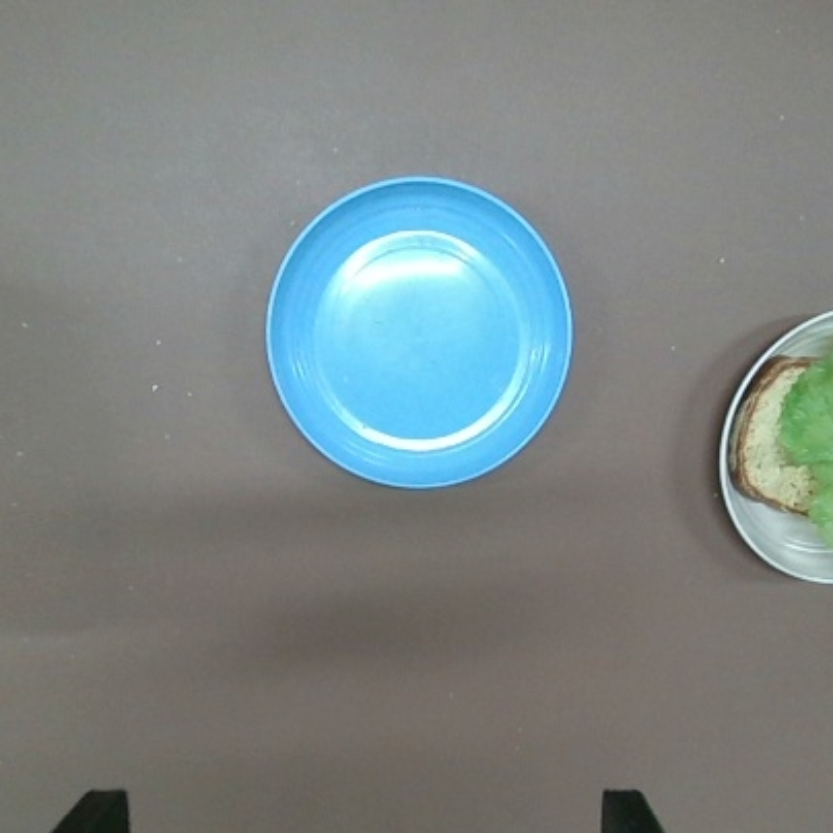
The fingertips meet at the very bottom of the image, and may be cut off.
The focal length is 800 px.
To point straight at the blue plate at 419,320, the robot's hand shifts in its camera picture up.
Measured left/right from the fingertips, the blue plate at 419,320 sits 1.0 cm to the right.
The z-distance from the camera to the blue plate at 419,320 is 53.4 cm.
